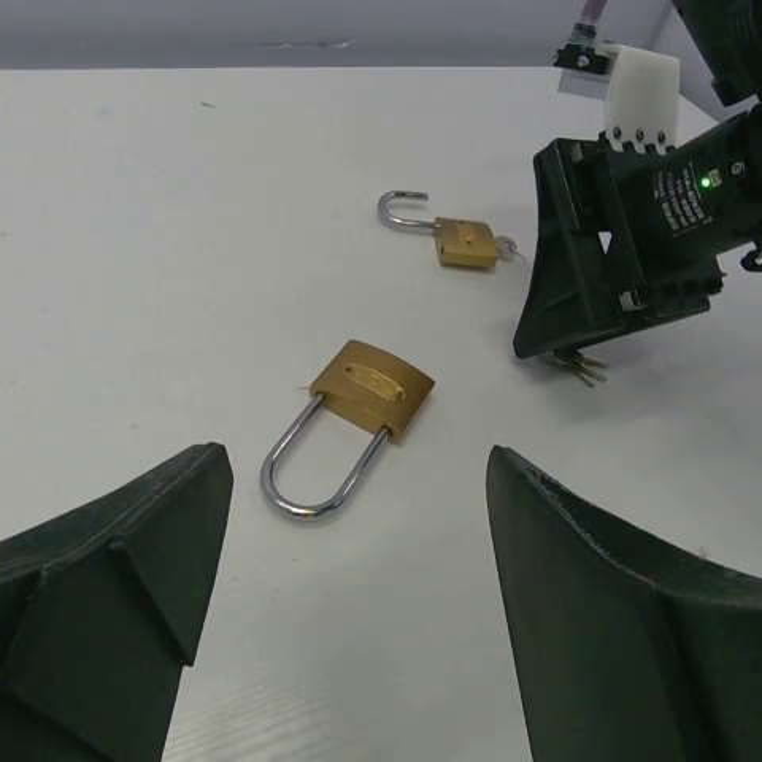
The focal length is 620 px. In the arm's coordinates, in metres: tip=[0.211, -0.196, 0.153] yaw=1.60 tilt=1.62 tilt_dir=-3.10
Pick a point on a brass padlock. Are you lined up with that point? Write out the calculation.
Brass padlock: at (370, 388)
Going straight down, the gripper lands at: (301, 657)
Error right in the picture ≈ 0.023 m
Error up in the picture ≈ 0.138 m
Picture right, in the arm's axes = (cos(yaw), sin(yaw)) = (cos(1.60), sin(1.60)) = (-0.029, 1.000)
Picture up, in the arm's axes = (-sin(yaw), cos(yaw)) = (-1.000, -0.029)
Move = error right × picture right + error up × picture up = 0.023 × (-0.029, 1.000) + 0.138 × (-1.000, -0.029) = (-0.139, 0.019) m
New position = tip + move = (0.211, -0.196) + (-0.139, 0.019) = (0.072, -0.177) m
Distance to move = √((-0.139)² + 0.019²) = 0.140 m
Lined up (within 0.02 m)? 0.140 ≥ 0.02, so no
